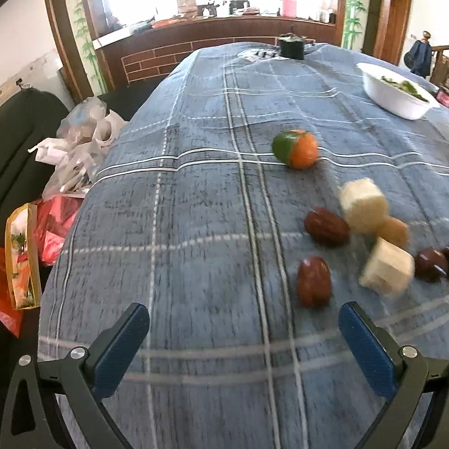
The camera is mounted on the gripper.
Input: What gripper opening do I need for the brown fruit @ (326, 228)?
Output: ~2.2 cm
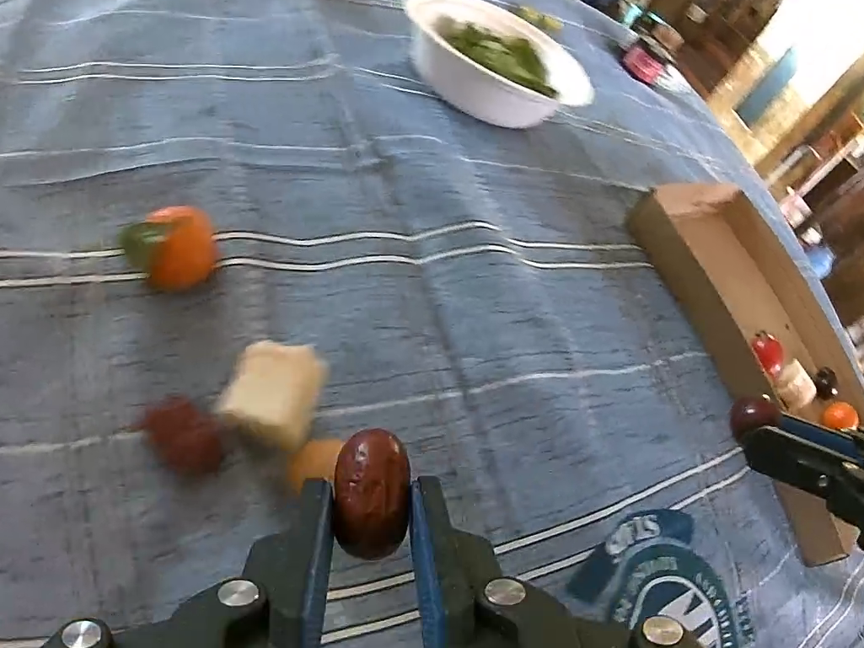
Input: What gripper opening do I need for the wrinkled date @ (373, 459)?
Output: ~1.7 cm
